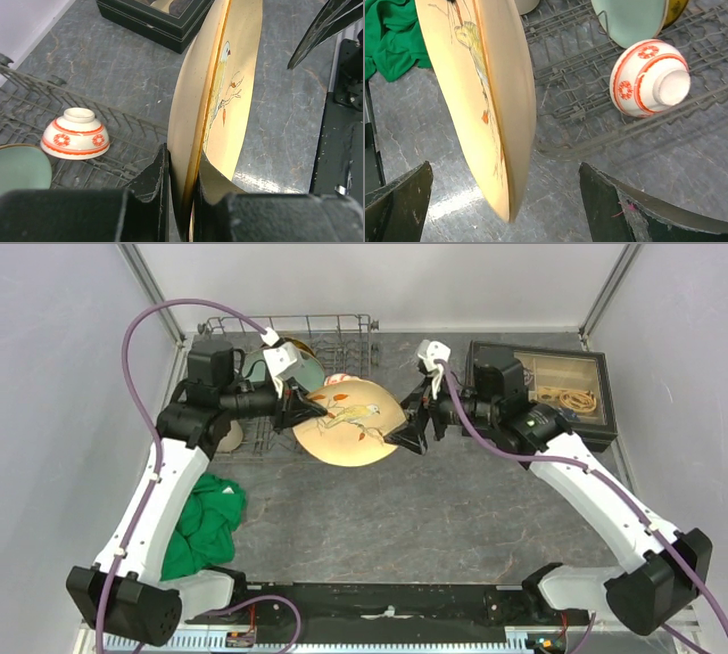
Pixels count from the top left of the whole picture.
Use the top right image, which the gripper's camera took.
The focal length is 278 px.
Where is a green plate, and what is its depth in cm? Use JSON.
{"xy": [627, 1], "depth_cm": 42.9}
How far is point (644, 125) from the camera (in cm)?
43.3
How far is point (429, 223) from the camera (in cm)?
42.7
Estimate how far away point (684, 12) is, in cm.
49.7
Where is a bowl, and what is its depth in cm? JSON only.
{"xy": [649, 79], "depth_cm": 35.8}
